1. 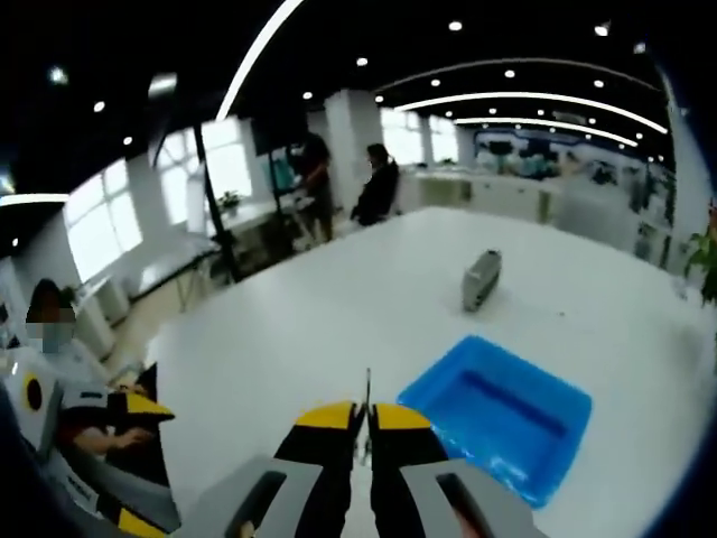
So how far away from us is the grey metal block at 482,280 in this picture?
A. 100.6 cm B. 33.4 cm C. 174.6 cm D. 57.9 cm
B
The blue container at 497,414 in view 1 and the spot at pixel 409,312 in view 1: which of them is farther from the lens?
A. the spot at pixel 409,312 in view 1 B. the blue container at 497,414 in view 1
A
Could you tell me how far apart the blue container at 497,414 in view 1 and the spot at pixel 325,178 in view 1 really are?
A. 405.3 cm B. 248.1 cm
B
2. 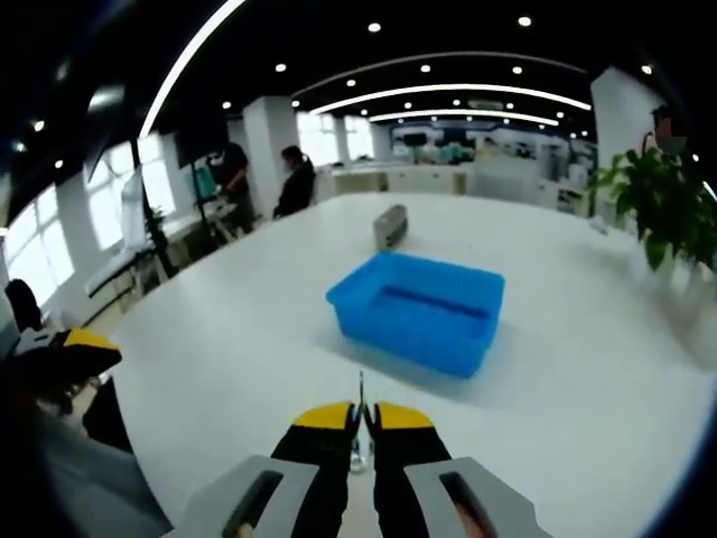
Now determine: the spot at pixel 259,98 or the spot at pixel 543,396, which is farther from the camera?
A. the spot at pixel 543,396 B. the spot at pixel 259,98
B
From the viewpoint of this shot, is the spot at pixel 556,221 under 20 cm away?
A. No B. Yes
A
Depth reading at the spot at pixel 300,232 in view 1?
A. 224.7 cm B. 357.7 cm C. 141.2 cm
A
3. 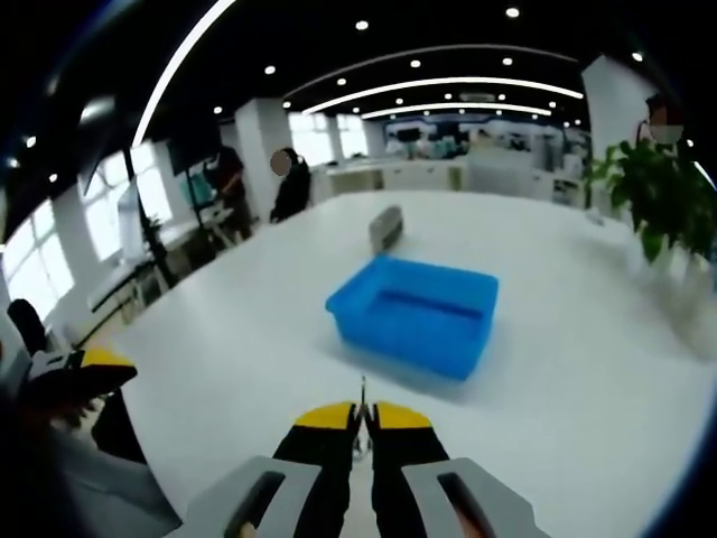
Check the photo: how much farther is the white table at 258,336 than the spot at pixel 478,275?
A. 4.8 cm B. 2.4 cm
A
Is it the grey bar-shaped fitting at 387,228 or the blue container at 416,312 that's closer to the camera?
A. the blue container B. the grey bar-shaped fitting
A
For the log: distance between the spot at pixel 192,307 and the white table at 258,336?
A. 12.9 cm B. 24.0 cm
B
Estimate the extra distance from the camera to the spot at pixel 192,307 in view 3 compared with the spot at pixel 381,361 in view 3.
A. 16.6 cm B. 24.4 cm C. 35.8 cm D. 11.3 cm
A
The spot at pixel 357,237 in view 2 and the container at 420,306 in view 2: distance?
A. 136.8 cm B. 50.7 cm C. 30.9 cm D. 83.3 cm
C
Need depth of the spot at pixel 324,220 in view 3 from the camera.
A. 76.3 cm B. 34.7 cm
A
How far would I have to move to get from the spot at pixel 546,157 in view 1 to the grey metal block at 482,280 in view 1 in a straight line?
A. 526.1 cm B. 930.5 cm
A
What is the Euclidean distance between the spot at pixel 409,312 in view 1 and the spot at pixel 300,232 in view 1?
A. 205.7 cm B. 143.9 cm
A
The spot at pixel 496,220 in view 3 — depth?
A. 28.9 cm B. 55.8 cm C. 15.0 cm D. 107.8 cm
B
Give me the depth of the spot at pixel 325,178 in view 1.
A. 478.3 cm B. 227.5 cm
B
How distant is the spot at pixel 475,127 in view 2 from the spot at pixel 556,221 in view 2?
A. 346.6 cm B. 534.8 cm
B
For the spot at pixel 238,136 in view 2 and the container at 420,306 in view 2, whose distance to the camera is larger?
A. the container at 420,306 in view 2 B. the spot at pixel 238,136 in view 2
B
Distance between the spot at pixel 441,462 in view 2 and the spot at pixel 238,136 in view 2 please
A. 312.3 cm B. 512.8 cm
B
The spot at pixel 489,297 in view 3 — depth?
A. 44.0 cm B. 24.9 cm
B
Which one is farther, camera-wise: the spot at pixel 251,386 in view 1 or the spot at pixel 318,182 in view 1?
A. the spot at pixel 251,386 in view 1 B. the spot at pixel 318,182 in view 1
B
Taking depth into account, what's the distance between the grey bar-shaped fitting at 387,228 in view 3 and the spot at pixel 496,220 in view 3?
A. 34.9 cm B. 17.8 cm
A
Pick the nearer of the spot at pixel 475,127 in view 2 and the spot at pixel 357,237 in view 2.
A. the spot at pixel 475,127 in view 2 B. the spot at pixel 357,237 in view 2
B
